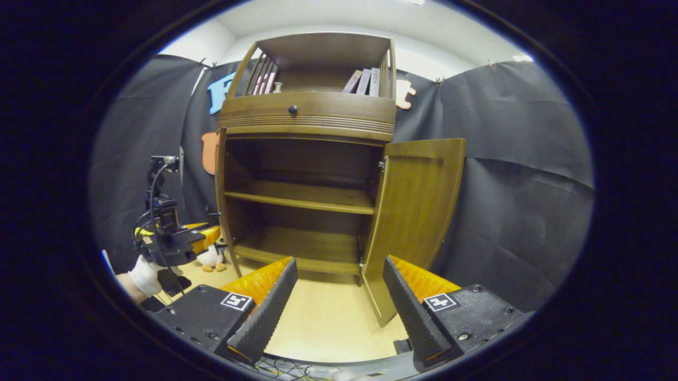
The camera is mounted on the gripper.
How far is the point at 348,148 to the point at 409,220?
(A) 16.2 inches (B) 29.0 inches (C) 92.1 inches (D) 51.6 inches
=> B
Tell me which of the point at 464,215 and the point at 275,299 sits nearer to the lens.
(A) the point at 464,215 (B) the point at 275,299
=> B
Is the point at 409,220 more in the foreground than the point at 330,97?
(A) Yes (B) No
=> A
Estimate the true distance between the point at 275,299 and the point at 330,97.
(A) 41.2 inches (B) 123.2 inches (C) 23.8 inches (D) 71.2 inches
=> C
